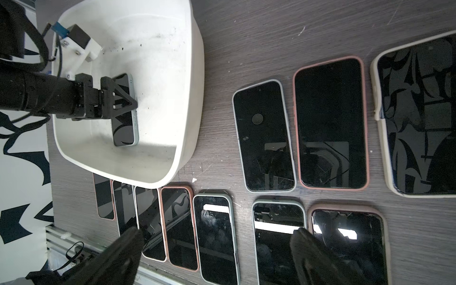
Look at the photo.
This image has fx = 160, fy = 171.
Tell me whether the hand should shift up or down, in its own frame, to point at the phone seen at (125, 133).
down
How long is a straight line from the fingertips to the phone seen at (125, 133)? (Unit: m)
0.352 metres
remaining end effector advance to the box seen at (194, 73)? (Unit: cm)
16.4 centimetres
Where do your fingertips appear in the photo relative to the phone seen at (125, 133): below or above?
below
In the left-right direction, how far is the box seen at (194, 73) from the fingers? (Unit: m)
0.038 metres left
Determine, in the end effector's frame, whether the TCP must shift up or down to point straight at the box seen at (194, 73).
up
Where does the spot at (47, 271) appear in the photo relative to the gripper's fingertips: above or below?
below
